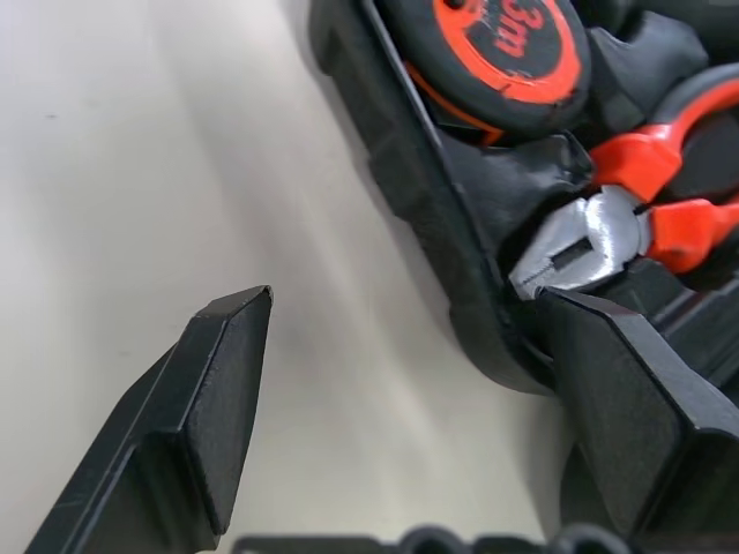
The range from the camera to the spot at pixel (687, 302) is 12.5 centimetres.
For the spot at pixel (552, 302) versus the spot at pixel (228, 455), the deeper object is the spot at pixel (552, 302).
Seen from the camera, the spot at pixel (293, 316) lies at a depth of 11.3 centimetres.
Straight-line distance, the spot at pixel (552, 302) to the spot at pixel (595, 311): 1.7 centimetres.
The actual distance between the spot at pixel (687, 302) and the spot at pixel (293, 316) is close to 10.7 centimetres.
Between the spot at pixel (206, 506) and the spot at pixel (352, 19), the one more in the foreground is the spot at pixel (206, 506).
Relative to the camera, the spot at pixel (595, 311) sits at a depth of 8.1 centimetres.
